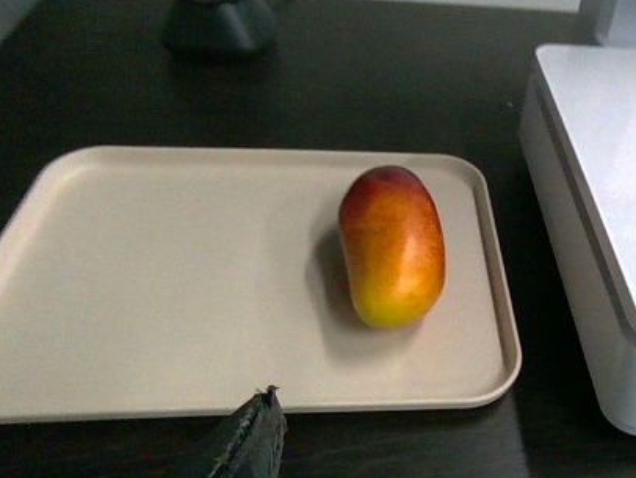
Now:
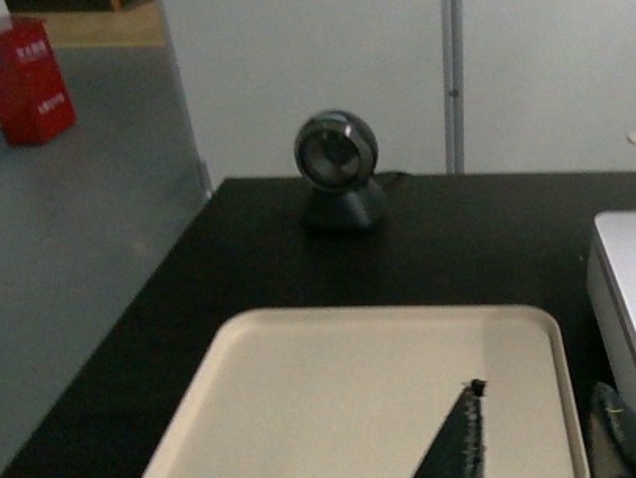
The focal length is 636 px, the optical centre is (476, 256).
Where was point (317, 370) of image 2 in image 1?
[179, 225]
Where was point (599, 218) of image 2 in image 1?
[541, 50]
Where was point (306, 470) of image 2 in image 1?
[162, 349]
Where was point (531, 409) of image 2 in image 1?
[450, 277]
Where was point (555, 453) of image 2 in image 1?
[478, 329]
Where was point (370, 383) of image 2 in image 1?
[249, 242]
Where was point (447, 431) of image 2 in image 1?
on the gripper
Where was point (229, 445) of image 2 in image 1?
[56, 318]
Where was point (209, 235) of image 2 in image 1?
[34, 51]
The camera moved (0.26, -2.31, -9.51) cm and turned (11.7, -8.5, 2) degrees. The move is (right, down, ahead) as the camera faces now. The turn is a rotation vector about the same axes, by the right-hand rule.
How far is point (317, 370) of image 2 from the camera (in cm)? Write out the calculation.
Match in image 1: (179, 225)
Lens distortion: small
Corrected for the turn = (179, 225) rotated by (-11.7, 8.5, -2) degrees = (286, 362)
Parallax in x = 286 - 317 = -31 px
Pixels from centre = 286 - 476 = -190 px
Depth = (focal length · move right - pixels from centre · move ahead) / parallax = (636 · 0.26 - (-190) · (-9.51)) / (-31) = (165.36 - 1806.9) / (-31) = -1641.54 / (-31) = 53.0 cm
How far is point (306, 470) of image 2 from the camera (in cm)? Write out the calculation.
Match in image 1: (162, 349)
Lens distortion: small
Corrected for the turn = (162, 349) rotated by (-11.7, 8.5, -2) degrees = (265, 487)
Parallax in x = 265 - 306 = -41 px
Pixels from centre = 265 - 476 = -211 px
Depth = (focal length · move right - pixels from centre · move ahead) / parallax = (636 · 0.26 - (-211) · (-9.51)) / (-41) = (165.36 - 2006.61) / (-41) = -1841.25 / (-41) = 44.9 cm
